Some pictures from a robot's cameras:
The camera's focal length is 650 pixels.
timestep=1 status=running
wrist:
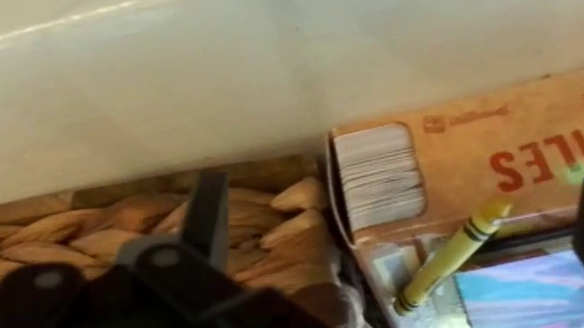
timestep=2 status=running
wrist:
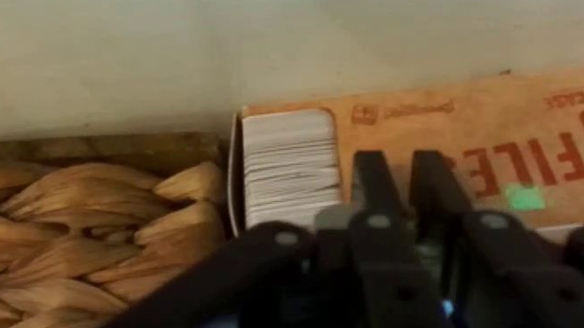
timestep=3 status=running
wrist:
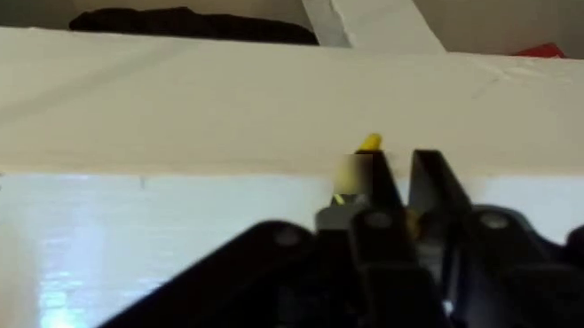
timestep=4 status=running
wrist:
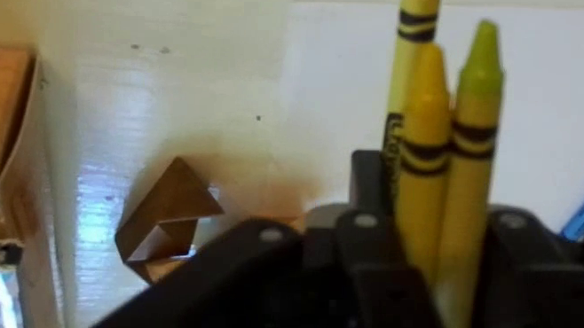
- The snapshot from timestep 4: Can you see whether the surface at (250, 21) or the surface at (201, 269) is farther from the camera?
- The surface at (250, 21).
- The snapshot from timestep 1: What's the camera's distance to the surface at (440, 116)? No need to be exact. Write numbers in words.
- Twenty-five centimetres.
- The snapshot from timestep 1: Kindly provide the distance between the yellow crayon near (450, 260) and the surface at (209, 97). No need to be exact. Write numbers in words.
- Ten centimetres.
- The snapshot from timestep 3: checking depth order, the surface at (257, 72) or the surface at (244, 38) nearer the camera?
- The surface at (257, 72).
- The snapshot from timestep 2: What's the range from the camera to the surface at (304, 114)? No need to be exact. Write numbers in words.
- Twenty centimetres.
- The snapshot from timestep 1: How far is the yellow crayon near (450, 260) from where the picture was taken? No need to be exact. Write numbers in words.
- Twenty-three centimetres.
